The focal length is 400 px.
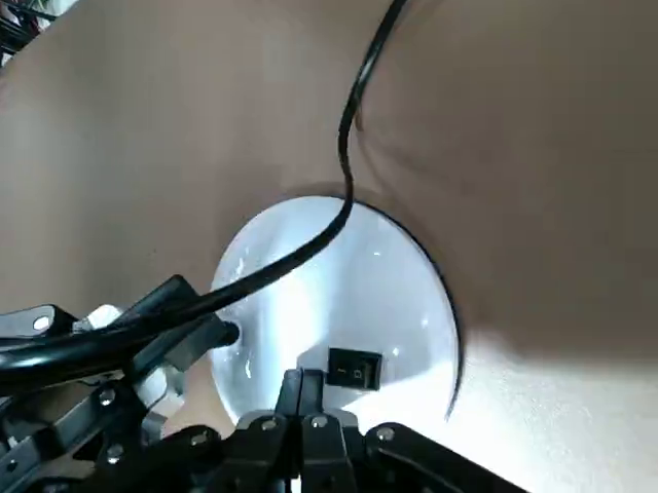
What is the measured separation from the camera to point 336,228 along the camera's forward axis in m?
0.168

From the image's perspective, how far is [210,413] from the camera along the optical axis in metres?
0.241

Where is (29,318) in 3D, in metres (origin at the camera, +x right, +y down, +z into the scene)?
(-0.112, 0.026, 0.147)

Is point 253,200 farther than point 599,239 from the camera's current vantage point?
Yes

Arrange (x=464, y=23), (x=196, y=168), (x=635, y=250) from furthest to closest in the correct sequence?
(x=196, y=168) → (x=464, y=23) → (x=635, y=250)

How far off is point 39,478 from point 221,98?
0.204 meters

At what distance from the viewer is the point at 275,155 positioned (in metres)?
0.220

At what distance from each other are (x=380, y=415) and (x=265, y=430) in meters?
0.080

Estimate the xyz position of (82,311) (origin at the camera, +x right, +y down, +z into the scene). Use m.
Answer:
(-0.201, 0.051, 0.320)

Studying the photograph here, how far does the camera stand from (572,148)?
0.482 ft

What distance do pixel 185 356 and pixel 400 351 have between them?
87 mm

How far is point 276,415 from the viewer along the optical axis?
0.112 metres

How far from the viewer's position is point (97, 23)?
0.320 meters

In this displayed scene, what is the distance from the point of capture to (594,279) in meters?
0.142

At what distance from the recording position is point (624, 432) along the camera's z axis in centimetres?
13.7

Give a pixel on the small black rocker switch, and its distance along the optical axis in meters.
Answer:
(353, 367), 0.178 meters

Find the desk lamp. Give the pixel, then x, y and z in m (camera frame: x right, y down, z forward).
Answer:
(339, 298), at (0.004, 0.023, 0.184)

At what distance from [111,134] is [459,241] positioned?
275 millimetres

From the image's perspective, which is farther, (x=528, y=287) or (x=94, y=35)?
(x=94, y=35)
